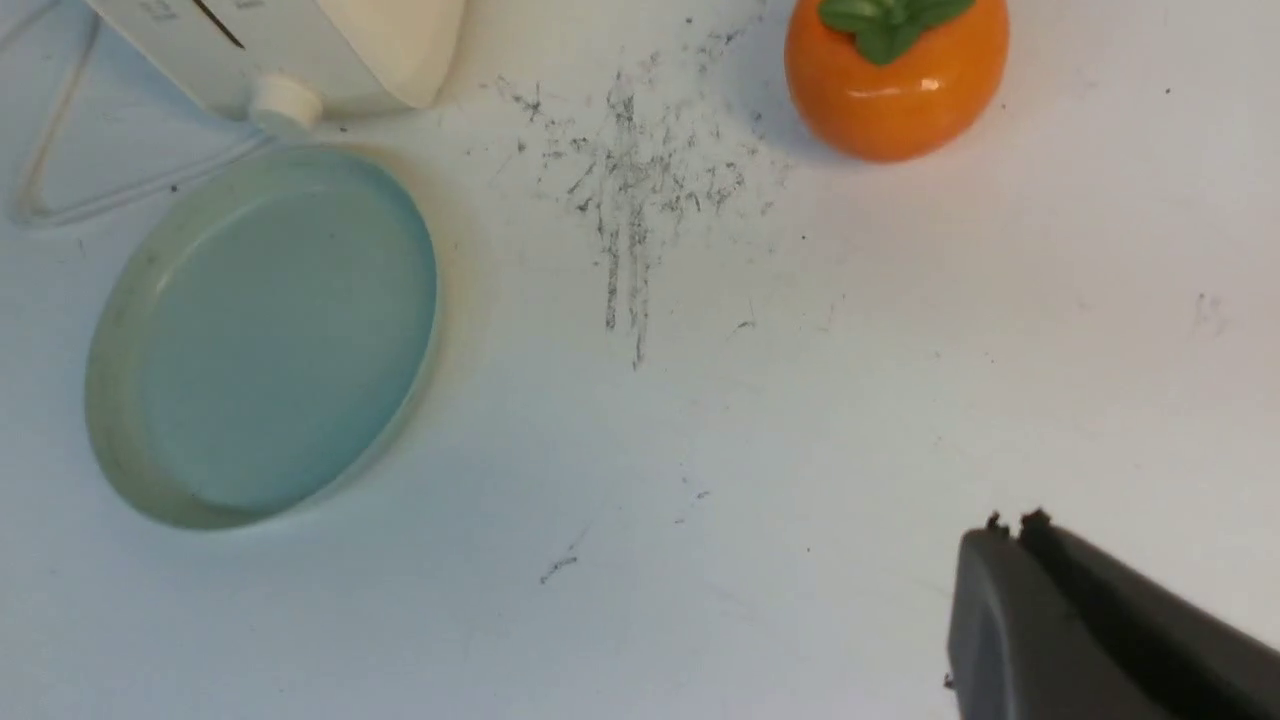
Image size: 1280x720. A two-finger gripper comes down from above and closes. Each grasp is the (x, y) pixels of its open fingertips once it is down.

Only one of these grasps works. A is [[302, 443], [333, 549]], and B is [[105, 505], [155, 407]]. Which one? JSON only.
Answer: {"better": "A", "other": "off_balance"}

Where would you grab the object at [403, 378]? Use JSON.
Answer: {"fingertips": [[335, 401], [373, 517]]}

